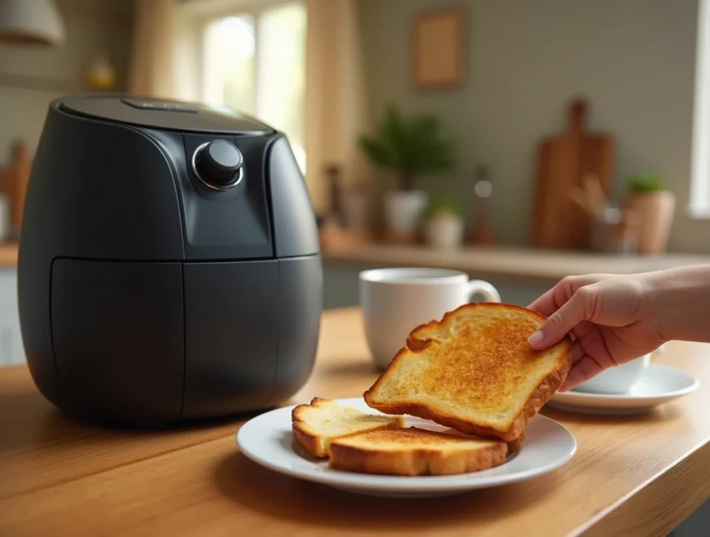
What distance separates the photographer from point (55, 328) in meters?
0.62

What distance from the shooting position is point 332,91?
3.33 m

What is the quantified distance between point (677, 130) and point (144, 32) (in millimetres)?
3112

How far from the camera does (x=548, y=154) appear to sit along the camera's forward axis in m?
2.70

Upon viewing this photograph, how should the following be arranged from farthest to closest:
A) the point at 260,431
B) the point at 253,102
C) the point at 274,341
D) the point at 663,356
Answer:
1. the point at 253,102
2. the point at 663,356
3. the point at 274,341
4. the point at 260,431

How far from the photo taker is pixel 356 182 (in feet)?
11.0

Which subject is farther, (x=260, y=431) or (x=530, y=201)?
(x=530, y=201)

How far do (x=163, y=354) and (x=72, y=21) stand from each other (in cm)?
427

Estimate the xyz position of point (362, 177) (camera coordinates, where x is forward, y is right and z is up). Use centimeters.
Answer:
(338, 3, 42)

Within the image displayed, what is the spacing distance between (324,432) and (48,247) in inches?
11.5

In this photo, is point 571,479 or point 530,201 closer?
point 571,479

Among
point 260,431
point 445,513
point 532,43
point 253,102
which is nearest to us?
point 445,513

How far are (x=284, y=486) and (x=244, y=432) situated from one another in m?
0.06

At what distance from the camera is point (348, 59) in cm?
327

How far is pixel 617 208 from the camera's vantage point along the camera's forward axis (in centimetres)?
254

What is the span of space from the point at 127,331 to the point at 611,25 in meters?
2.41

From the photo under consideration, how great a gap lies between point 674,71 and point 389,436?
2298mm

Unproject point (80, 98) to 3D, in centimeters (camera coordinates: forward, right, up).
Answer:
(69, -26, 16)

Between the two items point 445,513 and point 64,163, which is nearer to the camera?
point 445,513

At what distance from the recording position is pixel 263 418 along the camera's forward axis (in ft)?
1.94

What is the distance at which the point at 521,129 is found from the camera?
9.34 feet

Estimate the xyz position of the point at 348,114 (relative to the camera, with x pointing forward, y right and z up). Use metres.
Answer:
(3.30, -0.03, 0.70)

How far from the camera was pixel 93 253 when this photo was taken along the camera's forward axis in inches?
23.8
